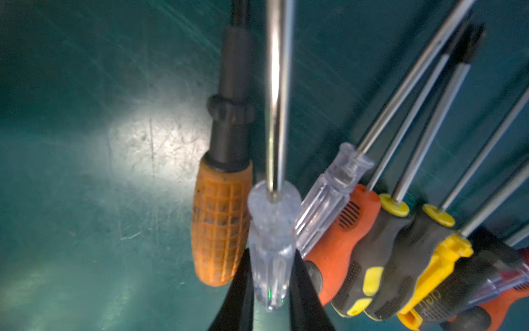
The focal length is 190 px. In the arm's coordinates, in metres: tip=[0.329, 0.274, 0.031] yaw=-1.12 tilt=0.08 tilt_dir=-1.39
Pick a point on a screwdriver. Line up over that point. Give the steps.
Screwdriver: pixel (219, 215)
Where the gripper would land: (273, 268)
Error right in the image ~ -0.021 m
Error up in the image ~ 0.039 m
Image right, in the arm's axes = (cos(yaw), sin(yaw)) = (cos(-1.12), sin(-1.12)) = (0.436, -0.900)
Image up, in the arm's axes = (-sin(yaw), cos(yaw)) = (0.900, 0.436)
Move = error right * image right + error up * image up = -0.021 * (0.436, -0.900) + 0.039 * (0.900, 0.436) = (0.026, 0.036) m
Goal = tip + move = (0.329, 0.274) + (0.026, 0.036) = (0.355, 0.310) m
Length of the move = sqrt(0.026**2 + 0.036**2) = 0.044 m
Lined up before moving (within 0.02 m)? 0.044 >= 0.02, so no
